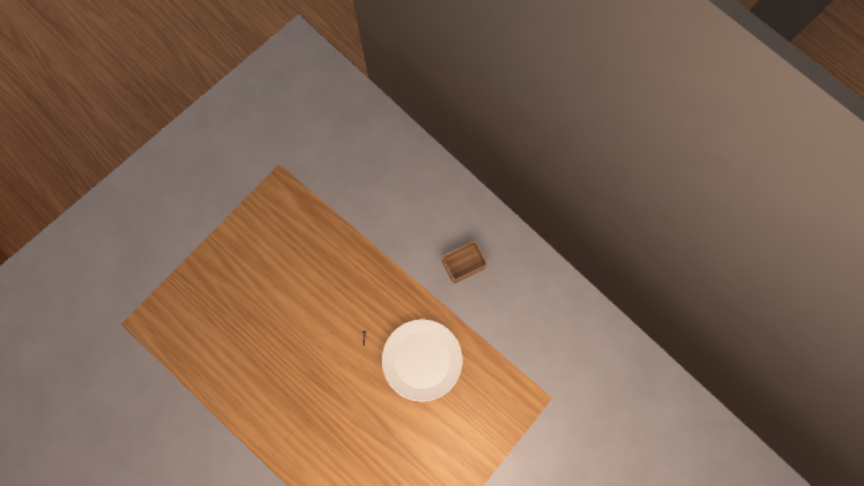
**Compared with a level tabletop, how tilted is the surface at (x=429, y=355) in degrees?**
0°

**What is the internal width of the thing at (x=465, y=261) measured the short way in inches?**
2 inches

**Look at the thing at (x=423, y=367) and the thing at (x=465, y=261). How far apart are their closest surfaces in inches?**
3 inches

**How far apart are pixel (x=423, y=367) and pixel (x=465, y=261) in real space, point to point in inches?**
8 inches

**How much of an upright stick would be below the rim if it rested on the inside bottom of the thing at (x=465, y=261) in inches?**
1 inch

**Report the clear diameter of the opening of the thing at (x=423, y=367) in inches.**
5 inches

